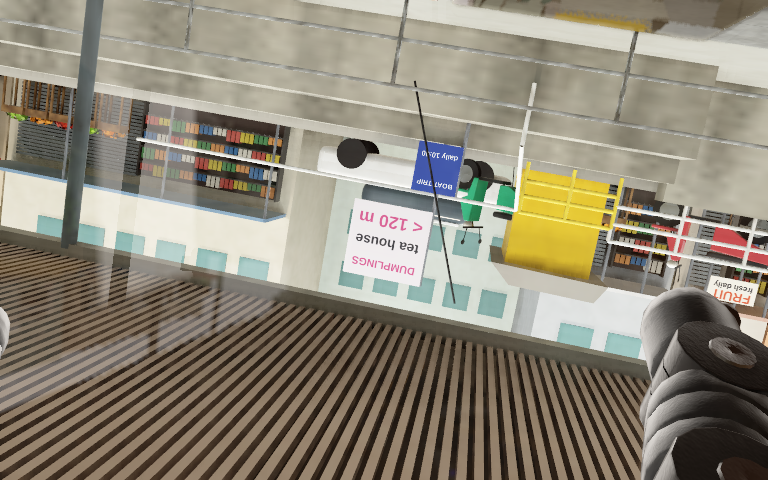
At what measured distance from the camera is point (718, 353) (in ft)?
0.378

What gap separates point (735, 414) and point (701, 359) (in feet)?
0.047

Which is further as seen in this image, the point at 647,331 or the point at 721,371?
the point at 647,331

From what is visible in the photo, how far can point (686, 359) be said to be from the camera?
0.375 feet

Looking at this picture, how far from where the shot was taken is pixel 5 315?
13.8cm

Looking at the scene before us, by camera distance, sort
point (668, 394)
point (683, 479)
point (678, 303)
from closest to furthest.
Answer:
point (683, 479) → point (668, 394) → point (678, 303)

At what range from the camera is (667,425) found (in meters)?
0.105

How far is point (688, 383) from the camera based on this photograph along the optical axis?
110 millimetres

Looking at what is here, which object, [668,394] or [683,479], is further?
[668,394]

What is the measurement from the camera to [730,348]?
11.8 centimetres

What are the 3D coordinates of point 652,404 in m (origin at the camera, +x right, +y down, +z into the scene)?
(0.047, 0.029, 0.114)

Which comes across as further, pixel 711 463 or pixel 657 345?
pixel 657 345

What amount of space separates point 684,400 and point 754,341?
2.6cm

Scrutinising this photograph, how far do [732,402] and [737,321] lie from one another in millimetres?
40

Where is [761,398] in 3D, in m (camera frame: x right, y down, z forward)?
(0.062, 0.026, 0.107)

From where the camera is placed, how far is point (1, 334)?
13.4 centimetres

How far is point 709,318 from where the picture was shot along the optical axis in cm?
12.7

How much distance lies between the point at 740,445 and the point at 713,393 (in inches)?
0.47

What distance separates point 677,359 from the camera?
0.383 feet

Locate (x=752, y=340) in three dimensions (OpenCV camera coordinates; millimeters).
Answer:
(69, 19, 122)

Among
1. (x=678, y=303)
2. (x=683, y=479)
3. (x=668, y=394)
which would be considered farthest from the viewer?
(x=678, y=303)
